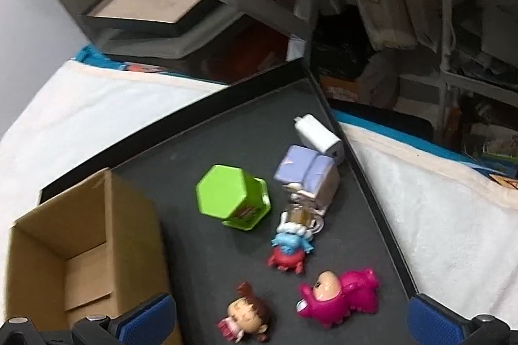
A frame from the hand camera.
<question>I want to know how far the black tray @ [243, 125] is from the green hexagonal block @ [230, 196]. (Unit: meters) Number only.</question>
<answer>0.127</answer>
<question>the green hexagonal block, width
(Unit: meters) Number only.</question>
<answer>0.045</answer>
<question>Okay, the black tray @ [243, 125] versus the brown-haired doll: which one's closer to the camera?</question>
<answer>brown-haired doll</answer>
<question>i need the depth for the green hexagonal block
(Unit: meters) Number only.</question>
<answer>0.292</answer>
